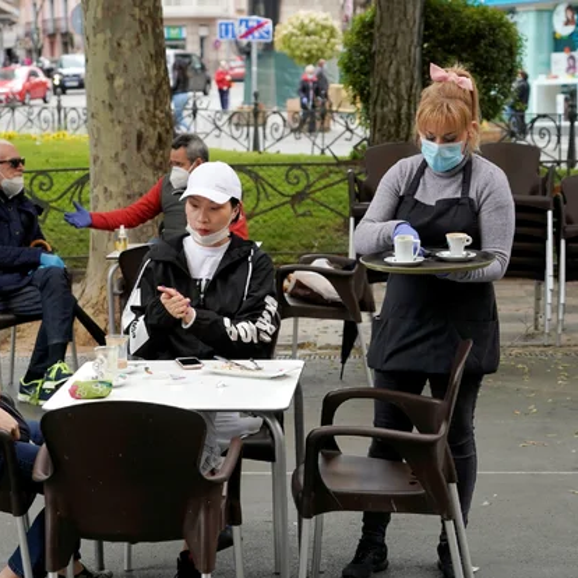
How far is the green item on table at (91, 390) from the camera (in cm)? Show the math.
Endpoints: (69, 389), (112, 389)
Physical size ≈ 13.9 cm
Size in the image = 112 − 69 = 43 px
Focal length ≈ 1490 px
Depth = focal length × physical size / size in the image = 1490 × 13.9 / 43 = 481.7 cm
